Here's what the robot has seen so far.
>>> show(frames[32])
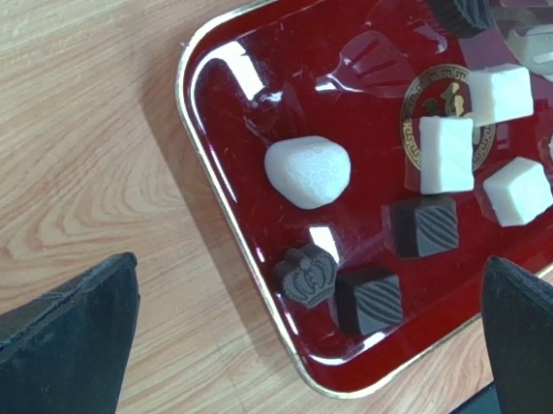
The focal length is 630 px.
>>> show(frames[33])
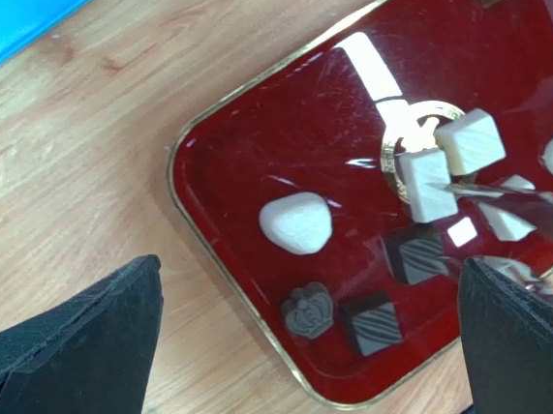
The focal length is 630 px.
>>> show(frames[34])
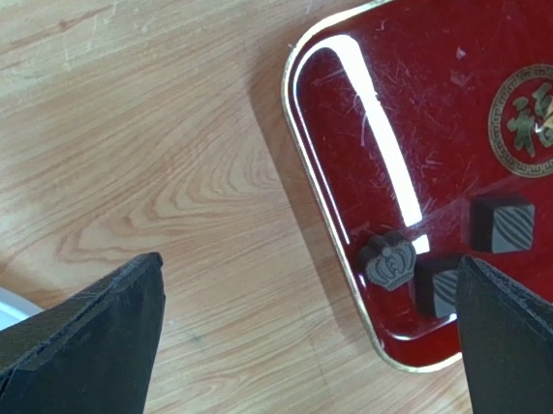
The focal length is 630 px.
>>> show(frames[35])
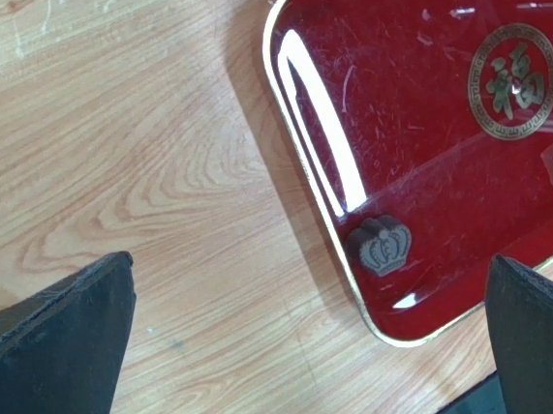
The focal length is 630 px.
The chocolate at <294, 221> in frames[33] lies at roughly 0.297 m from the camera.
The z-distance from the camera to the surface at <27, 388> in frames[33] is 0.081 m.
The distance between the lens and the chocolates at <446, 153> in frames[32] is 0.279 m.
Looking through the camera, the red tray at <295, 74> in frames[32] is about 0.263 m away.
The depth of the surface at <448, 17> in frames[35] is 0.273 m.
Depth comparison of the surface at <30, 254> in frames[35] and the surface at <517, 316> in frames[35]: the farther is the surface at <30, 254> in frames[35].
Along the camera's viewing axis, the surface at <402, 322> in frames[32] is 0.291 m out.
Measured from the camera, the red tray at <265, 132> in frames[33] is 0.305 m away.
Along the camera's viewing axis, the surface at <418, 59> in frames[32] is 0.284 m out.
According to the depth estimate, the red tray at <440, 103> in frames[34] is 0.286 m from the camera.
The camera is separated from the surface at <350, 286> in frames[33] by 0.324 m.
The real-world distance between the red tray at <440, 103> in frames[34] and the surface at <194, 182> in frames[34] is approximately 0.117 m.
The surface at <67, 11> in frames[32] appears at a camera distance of 0.232 m.
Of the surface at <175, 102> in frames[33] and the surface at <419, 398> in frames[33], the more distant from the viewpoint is the surface at <419, 398> in frames[33].
